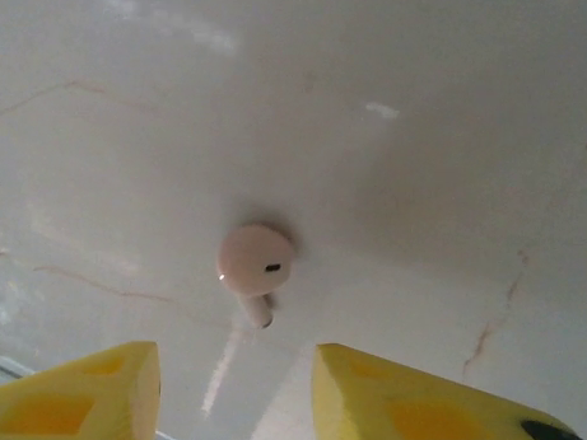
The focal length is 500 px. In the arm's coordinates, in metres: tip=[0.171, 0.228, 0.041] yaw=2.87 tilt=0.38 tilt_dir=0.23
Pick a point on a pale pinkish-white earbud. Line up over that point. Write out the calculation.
Pale pinkish-white earbud: pixel (255, 256)
Where the gripper would land: (269, 281)
Gap right in the image ≈ -0.004 m
Gap up in the image ≈ 0.006 m
Image right, in the arm's axes = (cos(yaw), sin(yaw)) = (cos(2.87), sin(2.87)) = (-0.963, 0.268)
Image up, in the arm's axes = (-sin(yaw), cos(yaw)) = (-0.268, -0.963)
Move = gap right * image right + gap up * image up = -0.004 * (-0.963, 0.268) + 0.006 * (-0.268, -0.963) = (0.002, -0.007) m
Goal = tip + move = (0.171, 0.228) + (0.002, -0.007) = (0.173, 0.221) m
Length of the move = sqrt(0.002^2 + (-0.007)^2) = 0.007 m
Already lined up (within 0.02 m)? 0.007 < 0.02, so yes
